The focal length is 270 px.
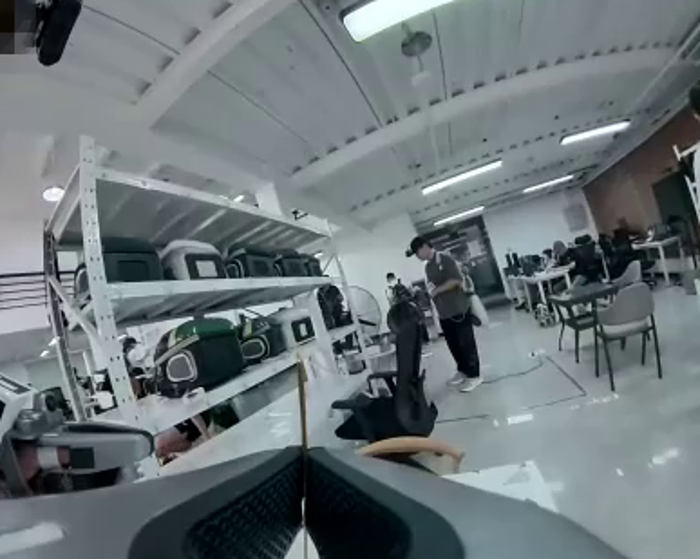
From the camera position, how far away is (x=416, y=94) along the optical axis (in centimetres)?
243.9

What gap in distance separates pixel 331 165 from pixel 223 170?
1278mm

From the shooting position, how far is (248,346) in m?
1.316

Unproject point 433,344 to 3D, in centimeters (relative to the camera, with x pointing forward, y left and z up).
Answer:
(486.9, -154.4, -116.5)

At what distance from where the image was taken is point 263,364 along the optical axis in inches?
47.49

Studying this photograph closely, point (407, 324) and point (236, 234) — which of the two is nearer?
point (407, 324)

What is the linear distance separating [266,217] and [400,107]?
6.448 ft

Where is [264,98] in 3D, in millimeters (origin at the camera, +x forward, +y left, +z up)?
(1915, 620, 1439)

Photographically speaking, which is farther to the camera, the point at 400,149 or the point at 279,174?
the point at 400,149

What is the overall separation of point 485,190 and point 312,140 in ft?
12.355

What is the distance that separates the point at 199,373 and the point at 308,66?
2125 mm

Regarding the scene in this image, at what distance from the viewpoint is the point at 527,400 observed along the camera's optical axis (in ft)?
6.459

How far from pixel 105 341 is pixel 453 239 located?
543.6 cm

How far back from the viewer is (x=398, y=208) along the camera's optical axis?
15.944 ft

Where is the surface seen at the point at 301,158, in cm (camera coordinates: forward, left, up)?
(294.9, 51.9, 136.9)

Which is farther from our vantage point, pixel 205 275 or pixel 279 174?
pixel 279 174

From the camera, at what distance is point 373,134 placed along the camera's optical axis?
9.431 feet

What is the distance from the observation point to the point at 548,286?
4.408 metres

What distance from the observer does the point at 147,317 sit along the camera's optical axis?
3.823 ft

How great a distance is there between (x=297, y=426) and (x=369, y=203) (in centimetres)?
423.4

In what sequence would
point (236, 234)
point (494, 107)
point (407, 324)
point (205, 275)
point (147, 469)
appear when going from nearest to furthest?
1. point (147, 469)
2. point (205, 275)
3. point (407, 324)
4. point (236, 234)
5. point (494, 107)

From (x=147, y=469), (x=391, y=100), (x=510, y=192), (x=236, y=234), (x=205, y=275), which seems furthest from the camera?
(x=510, y=192)

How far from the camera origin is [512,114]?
310.0 cm
